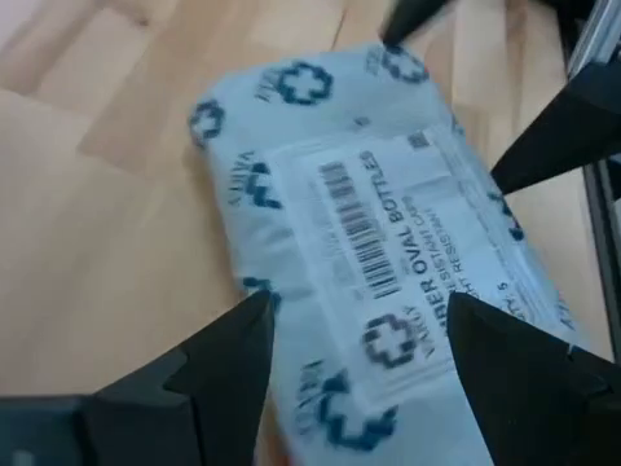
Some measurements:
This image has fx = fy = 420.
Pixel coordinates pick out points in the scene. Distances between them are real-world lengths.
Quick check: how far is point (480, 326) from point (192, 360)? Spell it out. six centimetres
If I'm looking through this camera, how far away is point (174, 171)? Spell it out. twenty-three centimetres
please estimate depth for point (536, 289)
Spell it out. eighteen centimetres
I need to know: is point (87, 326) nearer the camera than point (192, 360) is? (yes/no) no
